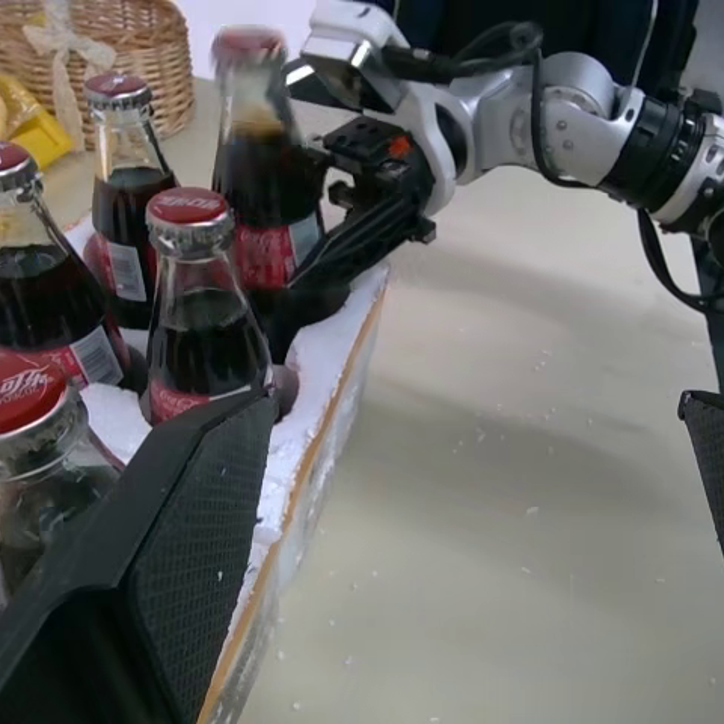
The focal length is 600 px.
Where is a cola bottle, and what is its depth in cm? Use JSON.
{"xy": [269, 180], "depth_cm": 25.3}
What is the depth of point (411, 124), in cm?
30.2
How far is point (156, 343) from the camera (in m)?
0.222
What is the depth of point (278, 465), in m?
0.226
